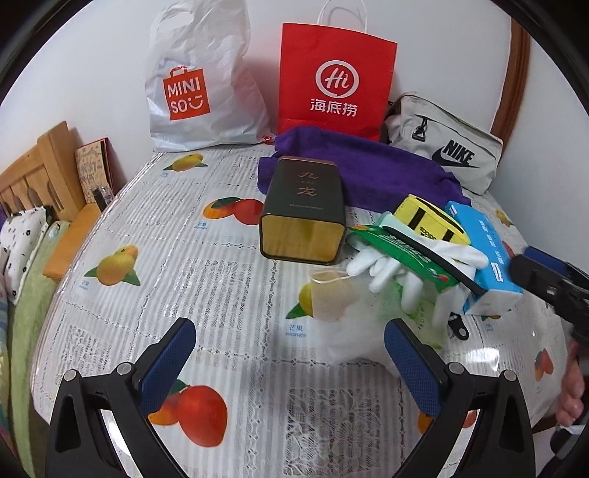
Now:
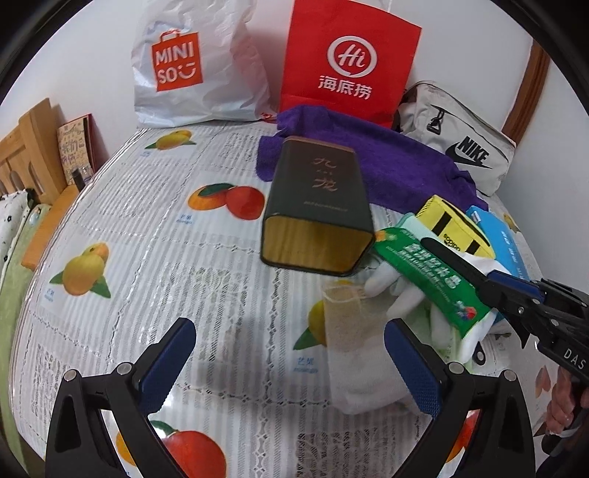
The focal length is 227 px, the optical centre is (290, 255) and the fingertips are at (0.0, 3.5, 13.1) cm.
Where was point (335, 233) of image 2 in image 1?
[319, 230]
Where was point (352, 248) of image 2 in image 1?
[333, 241]
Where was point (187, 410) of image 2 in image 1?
[198, 367]
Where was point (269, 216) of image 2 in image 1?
[263, 216]
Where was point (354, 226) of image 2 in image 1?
[329, 220]
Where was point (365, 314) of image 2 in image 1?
[346, 291]
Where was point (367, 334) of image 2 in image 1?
[349, 307]
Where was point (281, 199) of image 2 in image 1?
[271, 203]
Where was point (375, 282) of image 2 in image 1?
[355, 265]
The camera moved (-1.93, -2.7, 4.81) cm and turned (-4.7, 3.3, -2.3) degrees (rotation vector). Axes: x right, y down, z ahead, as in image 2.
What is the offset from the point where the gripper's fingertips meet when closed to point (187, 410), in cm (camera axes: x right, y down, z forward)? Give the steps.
Match in image 1: (198, 367)
Lens distortion: too large to triangulate
Depth by eye ≈ 11.2 cm
Right of the camera ≈ -6.8 cm
Down from the camera ≈ 10.2 cm
Offset = (right, down, depth) - fingertips = (-6.8, 10.2, 11.2) - (0.0, 3.5, 13.1) = (-6.8, 6.7, -1.9) cm
Between the fingers? no
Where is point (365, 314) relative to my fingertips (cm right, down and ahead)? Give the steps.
Match in image 1: (346, 291)
Lens distortion: small
Corrected for the turn = (346, 291) rotated by (4.7, -3.3, 2.3) degrees = (331, 274)
Shift in y = 274 - 314 = -40 px
Pixels from centre = 274 - 255 = 19 px
Depth = (focal length * move down - pixels from centre * move ahead) / shift = (227 * (-2.7) - 19 * 4.81) / (-40) = (-612.9 - 91.39) / (-40) = -704.29 / (-40) = 17.6 cm
Right of the camera ≈ 6.2 cm
Down from the camera ≈ 4.9 cm
Offset = (right, down, depth) - fingertips = (6.2, 4.9, 17.6) - (0.0, 3.5, 13.1) = (6.2, 1.4, 4.5) cm
Between the fingers? no
